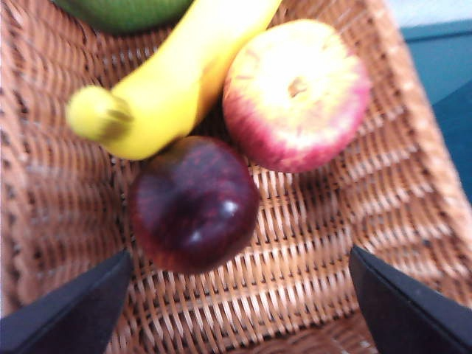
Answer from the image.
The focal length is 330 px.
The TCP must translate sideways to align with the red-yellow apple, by 2 cm to the right.
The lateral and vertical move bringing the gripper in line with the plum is 2 cm to the left and 2 cm up.
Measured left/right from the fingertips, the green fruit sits 6 cm to the left.
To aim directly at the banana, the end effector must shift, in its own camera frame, up.
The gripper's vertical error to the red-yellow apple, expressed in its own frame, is 5 cm up.
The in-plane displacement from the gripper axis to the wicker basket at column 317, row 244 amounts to 4 cm to the right and 4 cm down.
